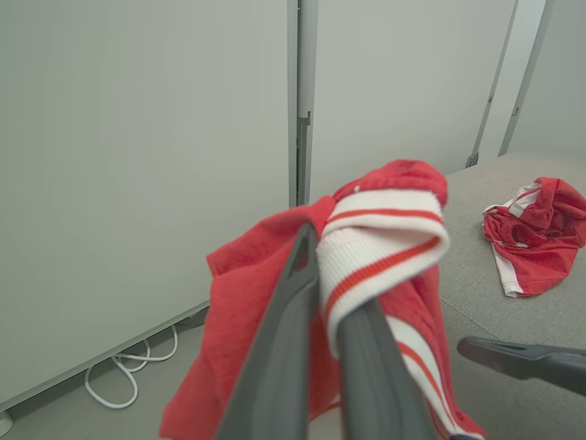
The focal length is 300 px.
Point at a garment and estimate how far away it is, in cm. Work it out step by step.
Location: (535, 227)
Endpoints: (516, 193), (563, 279)
Span in pixels = sqrt((563 - 516)**2 + (279 - 193)**2) = 98 px
Physical span ~ 13.6 cm
Distance = focal length * physical span / span in pixels = 300 * 13.6 / 98 = 41.6 cm
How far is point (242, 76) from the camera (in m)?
0.58
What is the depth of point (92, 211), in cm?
49.4
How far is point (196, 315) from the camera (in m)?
0.78
